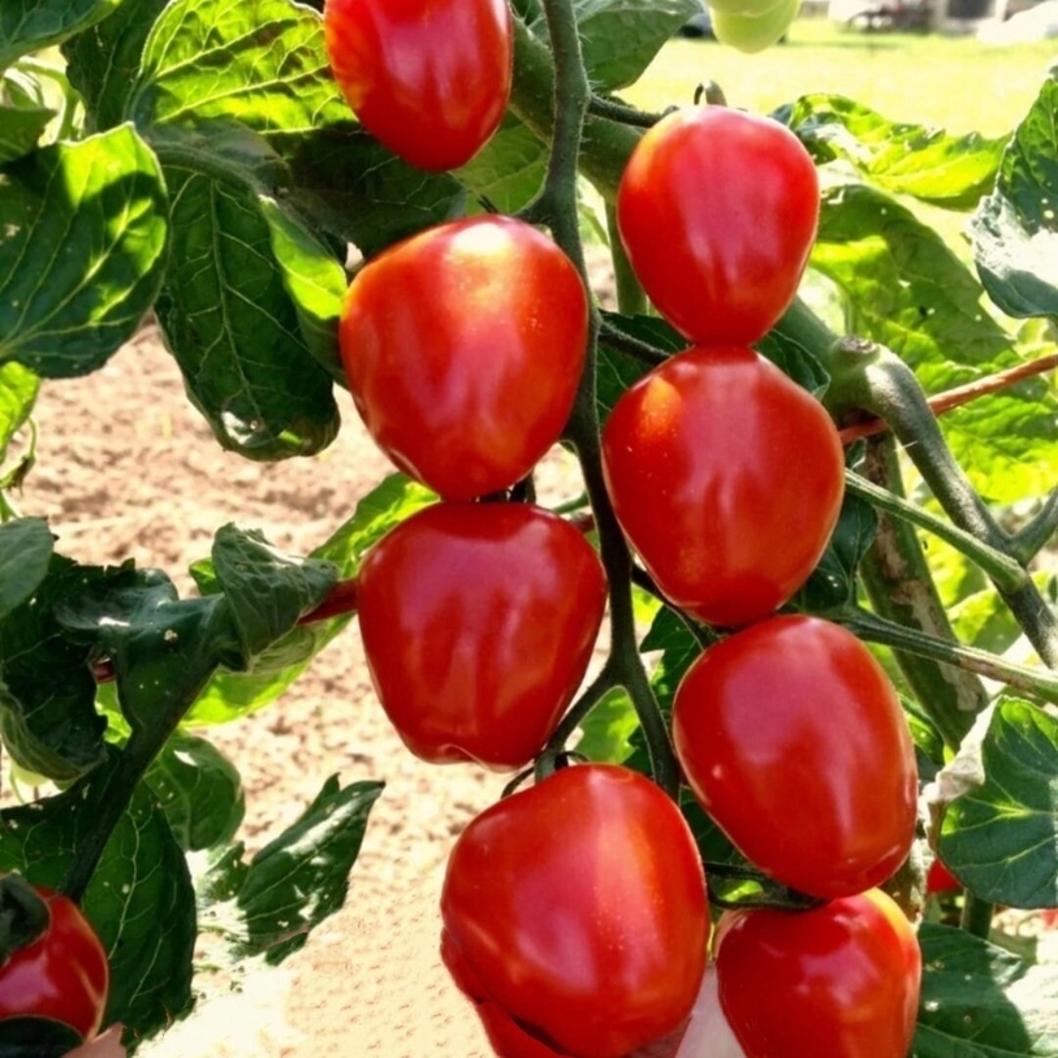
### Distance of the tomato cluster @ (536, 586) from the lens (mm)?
403 millimetres

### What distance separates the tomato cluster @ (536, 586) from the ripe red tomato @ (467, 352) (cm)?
4.3 centimetres

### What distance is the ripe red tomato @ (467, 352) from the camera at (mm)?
396 millimetres

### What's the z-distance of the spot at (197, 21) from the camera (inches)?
17.4 inches

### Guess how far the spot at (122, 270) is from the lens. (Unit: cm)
40.8 centimetres

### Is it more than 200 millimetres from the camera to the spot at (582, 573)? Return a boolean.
True

